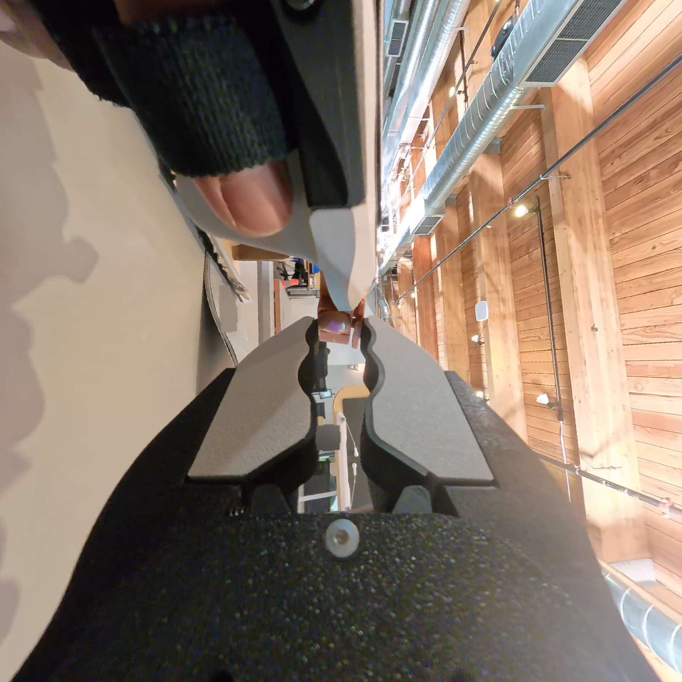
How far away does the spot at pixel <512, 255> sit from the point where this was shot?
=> Roughly 370.3cm.
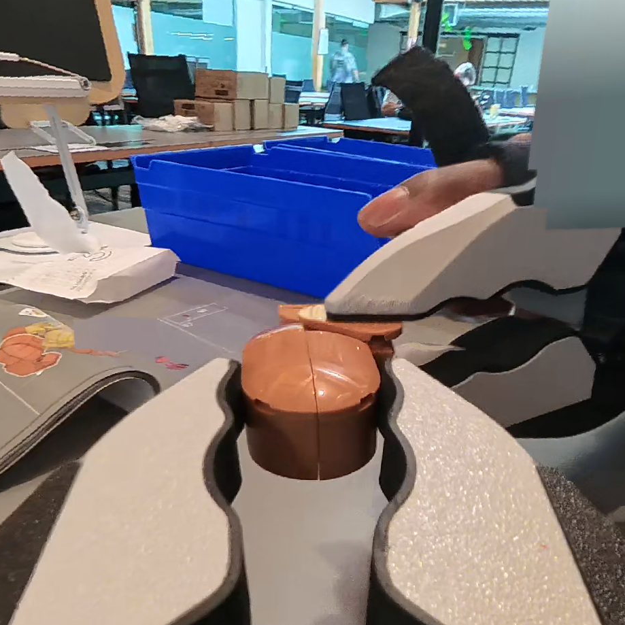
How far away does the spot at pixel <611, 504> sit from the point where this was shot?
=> Roughly 27.0cm.
